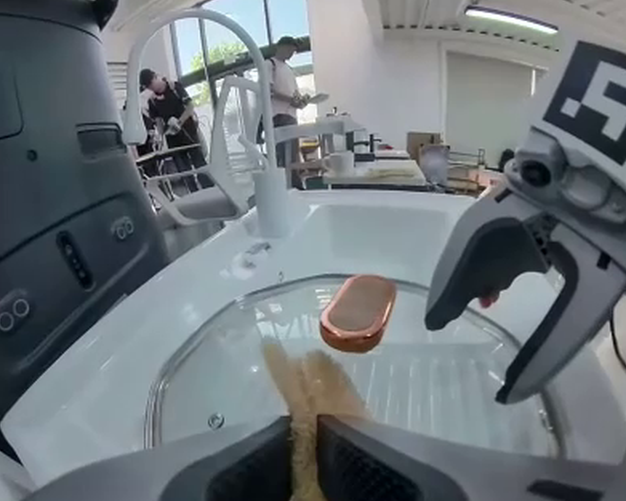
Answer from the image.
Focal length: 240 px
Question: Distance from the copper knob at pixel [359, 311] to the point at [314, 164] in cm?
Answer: roughly 220.6 centimetres

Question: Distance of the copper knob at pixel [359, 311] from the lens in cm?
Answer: roughly 13.0 centimetres

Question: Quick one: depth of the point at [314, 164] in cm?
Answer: roughly 217.6 centimetres

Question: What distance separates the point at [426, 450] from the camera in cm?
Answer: roughly 5.3 centimetres

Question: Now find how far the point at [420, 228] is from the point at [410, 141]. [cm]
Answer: roughly 458.8 centimetres

